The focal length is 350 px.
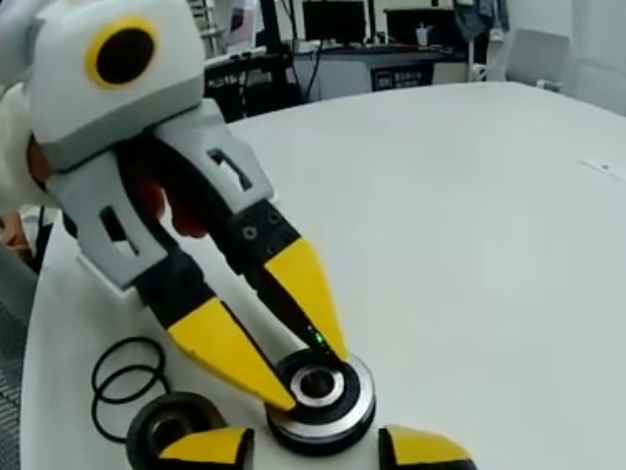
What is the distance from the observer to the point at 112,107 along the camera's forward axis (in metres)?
0.11

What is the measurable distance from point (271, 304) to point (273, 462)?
6.3 centimetres

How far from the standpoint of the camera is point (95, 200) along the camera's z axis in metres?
0.12

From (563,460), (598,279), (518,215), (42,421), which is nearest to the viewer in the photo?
(563,460)

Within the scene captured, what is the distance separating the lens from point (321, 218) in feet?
0.85

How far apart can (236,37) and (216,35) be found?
3639mm

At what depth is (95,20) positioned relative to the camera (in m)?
0.09

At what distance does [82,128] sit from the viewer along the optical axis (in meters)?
0.10

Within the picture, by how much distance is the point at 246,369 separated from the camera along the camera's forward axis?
109 mm

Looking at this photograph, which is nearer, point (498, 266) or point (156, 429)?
point (156, 429)

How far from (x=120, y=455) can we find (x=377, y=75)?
2219 mm

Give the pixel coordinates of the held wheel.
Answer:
[321,399]

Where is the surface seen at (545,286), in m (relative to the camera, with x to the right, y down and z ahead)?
(0.137, 0.027, 0.173)

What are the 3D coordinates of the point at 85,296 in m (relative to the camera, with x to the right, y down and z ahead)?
(-0.162, 0.041, 0.210)

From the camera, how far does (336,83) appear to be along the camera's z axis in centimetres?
216.0

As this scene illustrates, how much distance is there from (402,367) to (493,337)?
4.9 centimetres

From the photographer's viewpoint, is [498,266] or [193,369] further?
[498,266]

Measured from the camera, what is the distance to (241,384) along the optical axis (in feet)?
0.35
